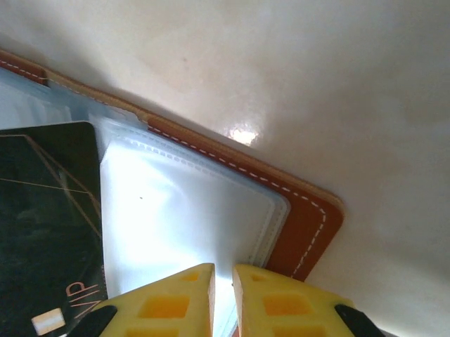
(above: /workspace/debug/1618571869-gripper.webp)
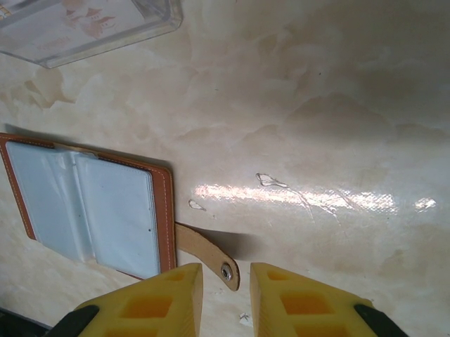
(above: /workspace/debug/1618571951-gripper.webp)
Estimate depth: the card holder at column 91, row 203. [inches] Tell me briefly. 7.7 inches.
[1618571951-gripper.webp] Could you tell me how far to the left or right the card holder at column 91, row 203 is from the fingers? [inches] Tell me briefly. Roughly 3.8 inches to the left.
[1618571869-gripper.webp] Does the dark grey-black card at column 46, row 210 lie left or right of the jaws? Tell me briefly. Left, as far as I can tell.
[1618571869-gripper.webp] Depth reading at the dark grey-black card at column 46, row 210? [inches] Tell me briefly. Approximately 3.3 inches.
